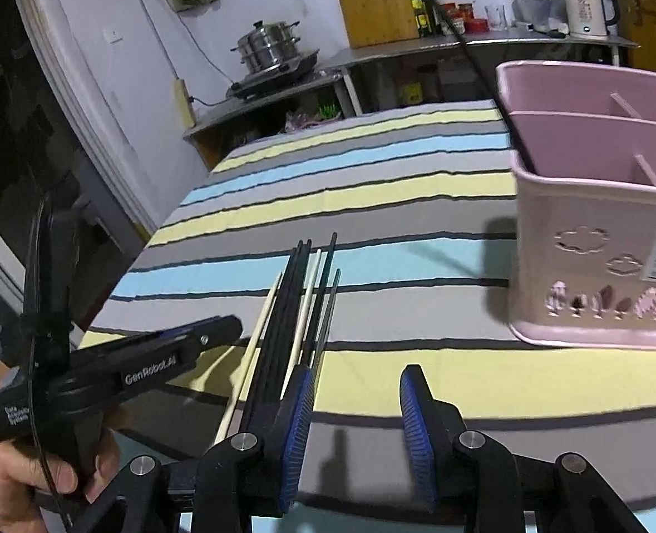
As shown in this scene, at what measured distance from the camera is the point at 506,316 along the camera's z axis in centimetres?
19.5

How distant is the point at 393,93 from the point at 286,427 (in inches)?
60.75

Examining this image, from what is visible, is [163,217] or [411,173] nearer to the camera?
[411,173]

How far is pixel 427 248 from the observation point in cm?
26.5

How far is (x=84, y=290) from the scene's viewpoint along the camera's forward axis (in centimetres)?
231.0

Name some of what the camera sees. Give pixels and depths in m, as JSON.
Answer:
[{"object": "pink divided utensil holder", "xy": [629, 228], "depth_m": 0.103}]

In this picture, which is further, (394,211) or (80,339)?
(80,339)

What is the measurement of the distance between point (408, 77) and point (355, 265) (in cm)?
136.2

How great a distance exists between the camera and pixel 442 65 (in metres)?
1.235

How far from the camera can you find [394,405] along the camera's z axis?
18.1cm

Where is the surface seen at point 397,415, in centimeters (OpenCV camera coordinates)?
(3.8, 8.3, 17.6)

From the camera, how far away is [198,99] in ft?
4.641

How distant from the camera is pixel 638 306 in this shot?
0.413ft

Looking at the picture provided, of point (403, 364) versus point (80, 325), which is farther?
point (80, 325)

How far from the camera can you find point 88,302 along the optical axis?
212.3 centimetres

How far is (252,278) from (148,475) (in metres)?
0.264

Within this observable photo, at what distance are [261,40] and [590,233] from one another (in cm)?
143.5

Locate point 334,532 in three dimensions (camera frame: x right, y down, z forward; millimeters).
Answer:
(1, 135, 137)
